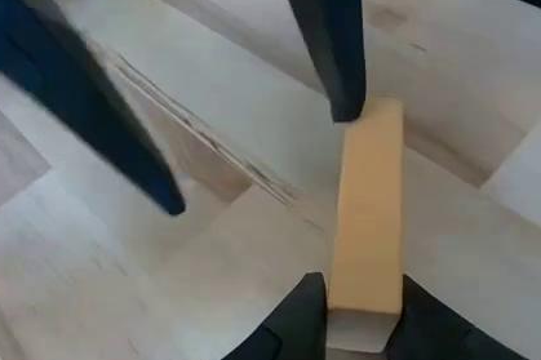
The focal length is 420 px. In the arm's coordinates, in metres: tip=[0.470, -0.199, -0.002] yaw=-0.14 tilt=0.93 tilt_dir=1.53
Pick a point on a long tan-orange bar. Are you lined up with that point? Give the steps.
Long tan-orange bar: pixel (368, 208)
Going straight down, the gripper lands at: (355, 296)
Offset right in the picture ≈ 0.004 m
Offset up in the picture ≈ 0.013 m
Picture right, in the arm's axes = (cos(yaw), sin(yaw)) = (cos(-0.14), sin(-0.14)) = (0.990, -0.140)
Picture up, in the arm's axes = (-sin(yaw), cos(yaw)) = (0.140, 0.990)
Move = offset right × picture right + offset up × picture up = 0.004 × (0.990, -0.140) + 0.013 × (0.140, 0.990) = (0.006, 0.012) m
Goal = tip + move = (0.470, -0.199) + (0.006, 0.012) = (0.476, -0.187) m
Length of the move = √(0.006² + 0.012²) = 0.013 m
Lined up (within 0.02 m)? 0.013 < 0.02, so yes
